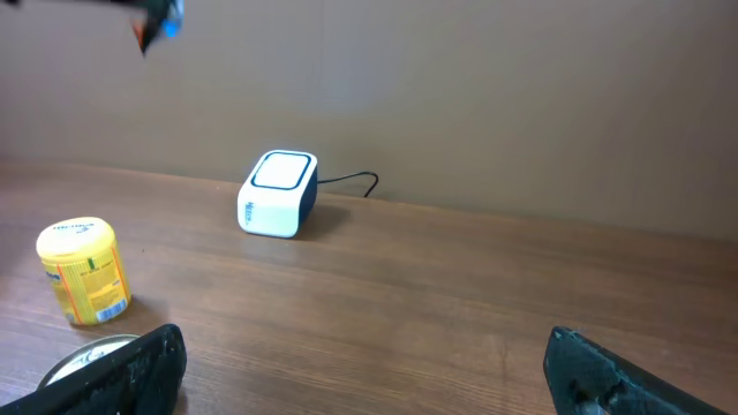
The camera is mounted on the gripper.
Prompt: Suppose you skip the white barcode scanner except when it is farther from the camera than the small yellow can at 75,243. Do you skip the white barcode scanner?
A) yes B) no
Response: B

Prompt: Supposing the image were spun a quarter turn twice, would the white barcode scanner lie to the left or right of the small yellow can at 75,243?
A) right B) left
Response: B

Prompt: In a y-up frame laid over the photo, is the y component of the offset vector from the silver tin can at 75,357 toward the white barcode scanner negative or positive?
A) negative B) positive
Response: B

Prompt: Nudging the white barcode scanner sideways with fingers on its right side in the camera's view: toward the gripper or away from the gripper?
A) toward the gripper B) away from the gripper
Response: B

Prompt: Reading the photo row by row from the top, which of the silver tin can at 75,357 or the white barcode scanner would you reach first?
A) the white barcode scanner B) the silver tin can
Response: A

